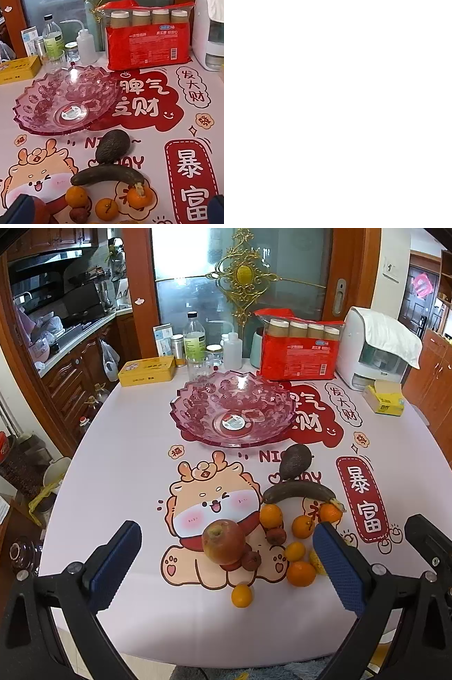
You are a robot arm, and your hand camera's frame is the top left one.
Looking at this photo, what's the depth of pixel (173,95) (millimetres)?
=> Around 565 mm.
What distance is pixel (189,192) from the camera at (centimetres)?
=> The depth is 34.5 cm.
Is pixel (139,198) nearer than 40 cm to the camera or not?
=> yes
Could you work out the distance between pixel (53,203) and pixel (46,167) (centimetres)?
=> They're about 8.8 cm apart.
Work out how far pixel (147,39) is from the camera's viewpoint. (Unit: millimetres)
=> Around 616 mm.
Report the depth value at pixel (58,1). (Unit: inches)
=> It's about 28.2 in away.
